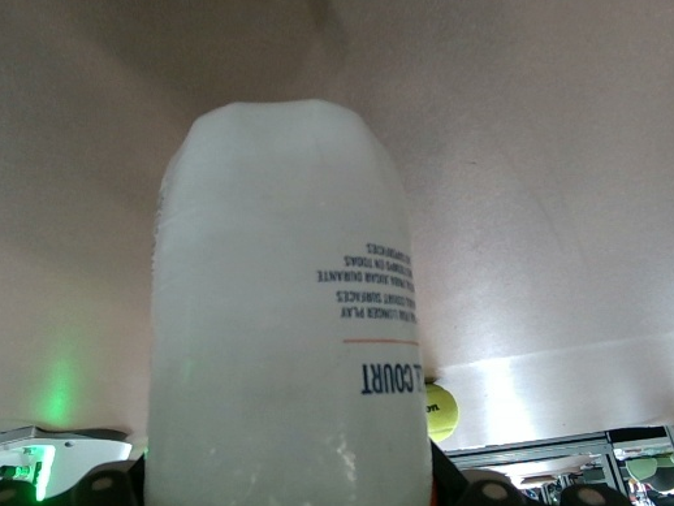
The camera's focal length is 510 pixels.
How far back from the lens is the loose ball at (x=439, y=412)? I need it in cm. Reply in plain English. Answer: Around 59.4 cm.
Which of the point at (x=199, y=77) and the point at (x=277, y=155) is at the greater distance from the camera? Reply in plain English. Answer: I think the point at (x=199, y=77).
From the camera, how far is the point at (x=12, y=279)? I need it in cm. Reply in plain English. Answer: 29.1 cm.
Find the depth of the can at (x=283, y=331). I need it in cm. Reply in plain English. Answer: Roughly 10.5 cm.
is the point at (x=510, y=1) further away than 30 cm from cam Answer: No
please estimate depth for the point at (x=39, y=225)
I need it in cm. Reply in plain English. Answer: It's roughly 24.7 cm from the lens.
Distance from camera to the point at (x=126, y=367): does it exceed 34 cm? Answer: Yes
